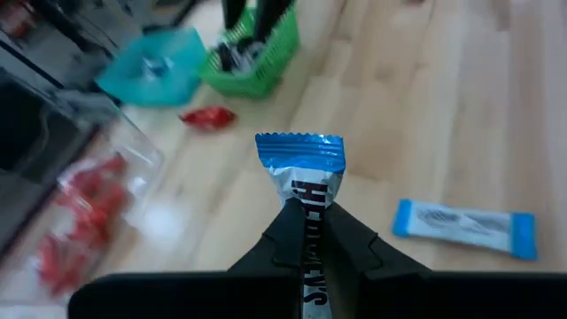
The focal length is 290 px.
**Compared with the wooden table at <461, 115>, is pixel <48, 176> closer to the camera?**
No.

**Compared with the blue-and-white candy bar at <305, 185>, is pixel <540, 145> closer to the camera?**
No.

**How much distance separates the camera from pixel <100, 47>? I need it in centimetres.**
Approximately 314.2 cm.

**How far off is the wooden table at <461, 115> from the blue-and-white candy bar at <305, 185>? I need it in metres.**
I get 0.254 m.

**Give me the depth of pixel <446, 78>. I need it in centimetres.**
Pixel <446, 78> sits about 31.3 cm away.

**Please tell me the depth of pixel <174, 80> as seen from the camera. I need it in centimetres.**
It's about 44.7 cm away.

